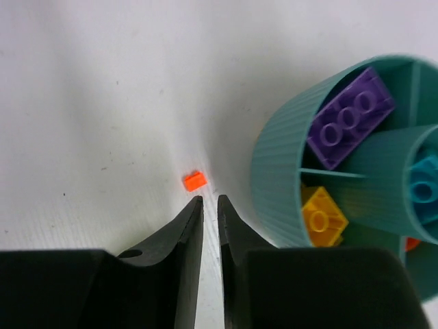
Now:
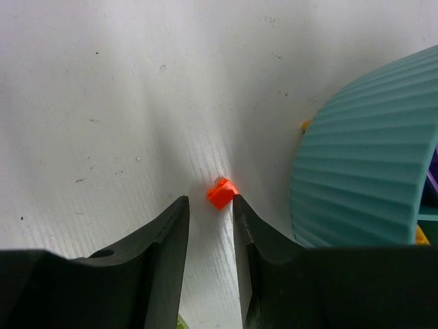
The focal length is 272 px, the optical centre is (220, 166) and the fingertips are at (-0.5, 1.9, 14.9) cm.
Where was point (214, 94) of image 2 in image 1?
[197, 110]
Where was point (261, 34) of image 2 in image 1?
[231, 68]
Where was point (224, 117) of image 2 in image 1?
[204, 126]
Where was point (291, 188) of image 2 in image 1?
[251, 180]
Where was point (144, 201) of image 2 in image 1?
[147, 183]
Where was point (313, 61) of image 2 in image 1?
[269, 85]
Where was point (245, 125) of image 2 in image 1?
[219, 132]
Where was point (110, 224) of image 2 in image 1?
[124, 199]
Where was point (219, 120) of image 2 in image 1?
[200, 129]
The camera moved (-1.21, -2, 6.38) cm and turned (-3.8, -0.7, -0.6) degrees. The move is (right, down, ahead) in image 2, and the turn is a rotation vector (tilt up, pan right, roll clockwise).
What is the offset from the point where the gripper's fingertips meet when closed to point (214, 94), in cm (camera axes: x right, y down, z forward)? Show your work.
Match in image 1: (197, 110)
Lens distortion: small
Corrected for the turn = (197, 110) rotated by (3.8, 0.7, 0.6) degrees = (201, 91)
Disparity in x = 201 - 214 = -13 px
Pixels from centre = 201 - 220 = -19 px
Depth = (focal length × move right - pixels from centre × move ahead) / disparity = (272 × (-1.21) - (-19) × 6.38) / (-13) = (-329.12 - (-121.22)) / (-13) = -207.9 / (-13) = 16.0 cm
Right of the camera = (x - centre x) × depth / focal length = (214 - 220) × 16.0 / 272 = -0.4 cm
Down from the camera = (y - centre y) × depth / focal length = (94 - 166) × 16.0 / 272 = -4.2 cm
Offset = (right, down, depth) - fingertips = (-0.4, -4.2, 16.0) - (-0.5, 1.9, 14.9) = (0.1, -6.1, 1.1) cm
Between the fingers? no
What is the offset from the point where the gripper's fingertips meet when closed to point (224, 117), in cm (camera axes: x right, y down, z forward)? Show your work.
Match in image 1: (204, 126)
Lens distortion: small
Corrected for the turn = (204, 126) rotated by (3.8, 0.7, 0.6) degrees = (208, 107)
Disparity in x = 208 - 224 = -16 px
Pixels from centre = 208 - 220 = -12 px
Depth = (focal length × move right - pixels from centre × move ahead) / disparity = (272 × (-1.21) - (-12) × 6.38) / (-16) = (-329.12 - (-76.56)) / (-16) = -252.56 / (-16) = 15.8 cm
Right of the camera = (x - centre x) × depth / focal length = (224 - 220) × 15.8 / 272 = 0.2 cm
Down from the camera = (y - centre y) × depth / focal length = (117 - 166) × 15.8 / 272 = -2.8 cm
Offset = (right, down, depth) - fingertips = (0.2, -2.8, 15.8) - (-0.5, 1.9, 14.9) = (0.7, -4.7, 0.9) cm
Between the fingers? no
